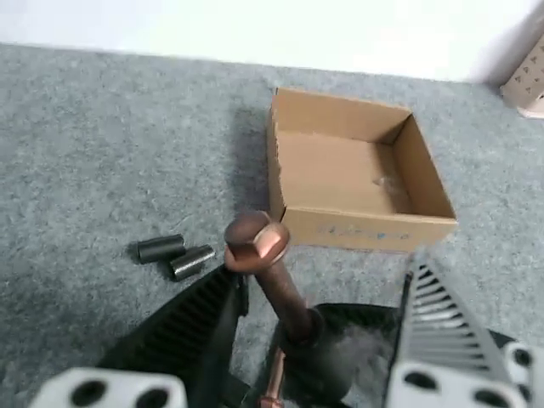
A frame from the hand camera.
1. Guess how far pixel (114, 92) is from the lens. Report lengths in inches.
15.8 in, roughly.
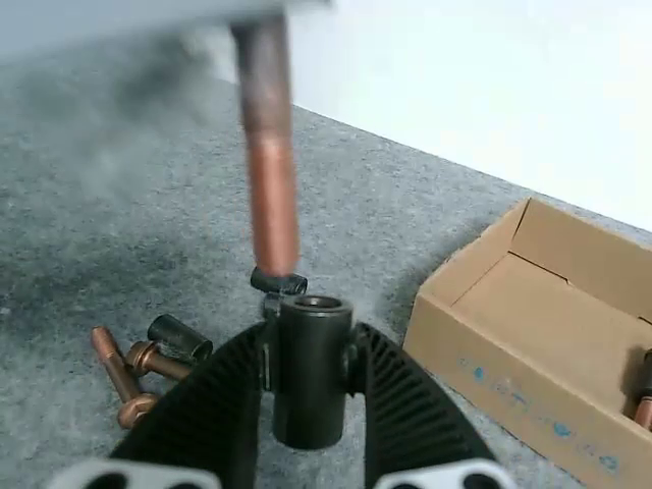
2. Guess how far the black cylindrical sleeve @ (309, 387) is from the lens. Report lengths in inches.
4.5 in, roughly.
